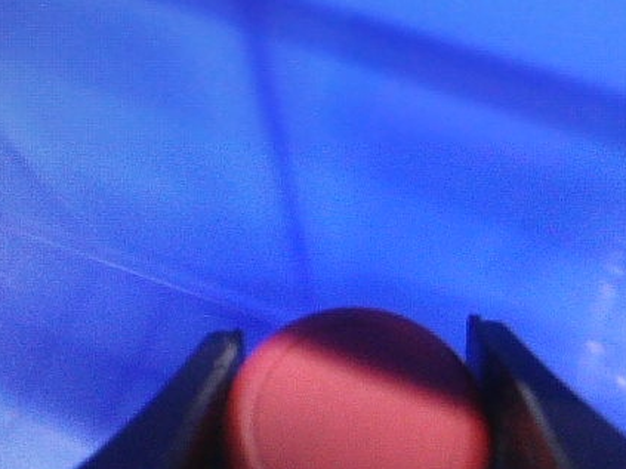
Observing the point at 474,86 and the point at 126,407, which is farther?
the point at 126,407

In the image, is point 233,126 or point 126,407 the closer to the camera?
point 233,126

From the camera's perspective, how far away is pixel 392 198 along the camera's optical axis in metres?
0.11

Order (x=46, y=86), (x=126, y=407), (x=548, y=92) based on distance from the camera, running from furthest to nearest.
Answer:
1. (x=126, y=407)
2. (x=46, y=86)
3. (x=548, y=92)

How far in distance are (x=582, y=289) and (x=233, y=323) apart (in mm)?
104

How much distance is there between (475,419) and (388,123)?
0.04 meters

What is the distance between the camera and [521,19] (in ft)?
0.22

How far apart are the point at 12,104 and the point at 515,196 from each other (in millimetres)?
86

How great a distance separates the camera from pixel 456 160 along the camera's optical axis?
0.09 meters

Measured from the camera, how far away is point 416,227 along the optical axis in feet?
0.38

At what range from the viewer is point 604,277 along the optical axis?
0.350ft

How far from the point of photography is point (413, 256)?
12.6cm

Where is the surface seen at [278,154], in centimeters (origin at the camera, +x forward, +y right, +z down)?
(11.0, -0.5, -1.2)

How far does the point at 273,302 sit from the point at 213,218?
0.151ft

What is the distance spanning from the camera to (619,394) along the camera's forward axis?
0.15 m

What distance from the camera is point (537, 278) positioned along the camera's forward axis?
0.380 ft

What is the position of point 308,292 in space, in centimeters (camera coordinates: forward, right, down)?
(16.6, -0.1, 1.3)

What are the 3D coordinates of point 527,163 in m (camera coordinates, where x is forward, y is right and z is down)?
(0.086, 0.026, -0.008)

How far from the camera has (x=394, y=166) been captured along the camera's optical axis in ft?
0.33

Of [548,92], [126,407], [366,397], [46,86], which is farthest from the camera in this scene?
[126,407]

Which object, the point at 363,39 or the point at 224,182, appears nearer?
the point at 363,39

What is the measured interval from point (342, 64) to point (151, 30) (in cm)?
2.5
